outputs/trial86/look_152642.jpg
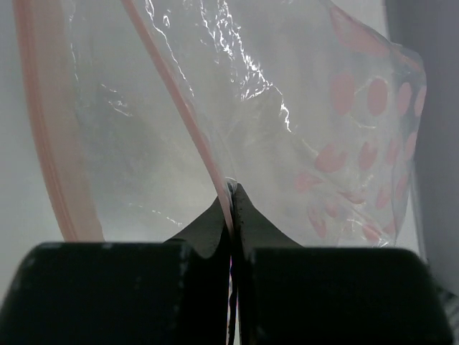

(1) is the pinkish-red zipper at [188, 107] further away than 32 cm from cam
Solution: No
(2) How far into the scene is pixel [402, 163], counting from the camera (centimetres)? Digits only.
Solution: 38.1
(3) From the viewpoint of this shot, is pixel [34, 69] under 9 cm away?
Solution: No
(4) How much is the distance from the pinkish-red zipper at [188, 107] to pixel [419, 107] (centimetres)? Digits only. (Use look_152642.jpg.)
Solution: 31.5
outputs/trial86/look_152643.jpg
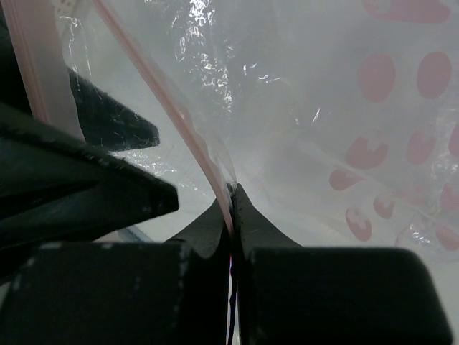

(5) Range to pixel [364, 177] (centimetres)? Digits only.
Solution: 29.9
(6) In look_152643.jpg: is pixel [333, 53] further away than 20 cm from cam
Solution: Yes
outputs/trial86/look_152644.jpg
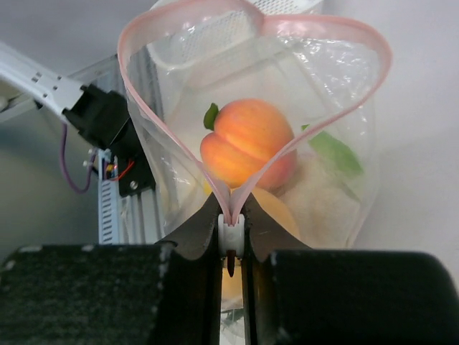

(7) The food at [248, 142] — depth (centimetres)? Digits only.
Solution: 21.3
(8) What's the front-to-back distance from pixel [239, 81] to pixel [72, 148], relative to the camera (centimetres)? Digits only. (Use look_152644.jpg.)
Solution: 8.3
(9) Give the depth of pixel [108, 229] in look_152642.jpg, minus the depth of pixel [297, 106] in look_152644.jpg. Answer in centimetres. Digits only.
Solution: -23.7
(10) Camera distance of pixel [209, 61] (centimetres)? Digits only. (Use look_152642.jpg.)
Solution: 24.9
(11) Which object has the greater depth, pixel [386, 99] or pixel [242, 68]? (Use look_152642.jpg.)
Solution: pixel [386, 99]
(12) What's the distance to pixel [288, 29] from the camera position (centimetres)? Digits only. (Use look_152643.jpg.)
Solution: 29.6
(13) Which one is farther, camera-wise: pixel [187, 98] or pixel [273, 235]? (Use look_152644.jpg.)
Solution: pixel [187, 98]
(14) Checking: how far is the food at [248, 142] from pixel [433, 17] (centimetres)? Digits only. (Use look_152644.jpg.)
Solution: 51.3
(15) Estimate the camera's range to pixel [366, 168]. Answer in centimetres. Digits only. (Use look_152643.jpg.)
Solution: 29.7
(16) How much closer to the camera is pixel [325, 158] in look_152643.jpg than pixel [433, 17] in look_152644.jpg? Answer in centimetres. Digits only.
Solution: 18.8
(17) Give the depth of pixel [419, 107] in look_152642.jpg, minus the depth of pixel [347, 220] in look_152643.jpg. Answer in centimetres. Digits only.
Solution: 6.2
